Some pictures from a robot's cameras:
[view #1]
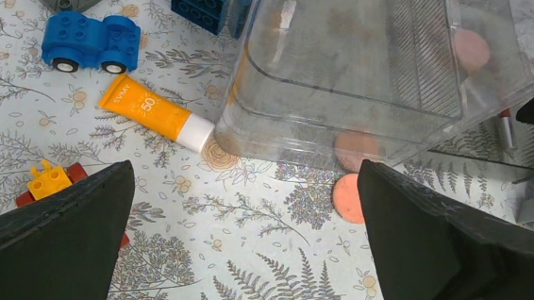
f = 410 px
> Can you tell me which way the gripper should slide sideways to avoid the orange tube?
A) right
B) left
A
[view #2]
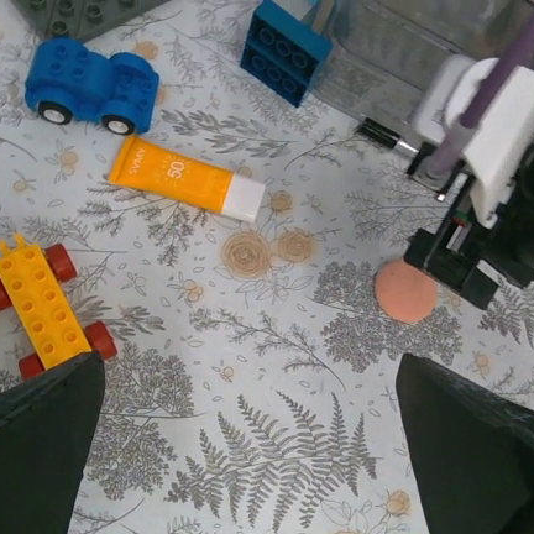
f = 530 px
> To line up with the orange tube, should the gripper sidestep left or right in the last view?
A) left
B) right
A
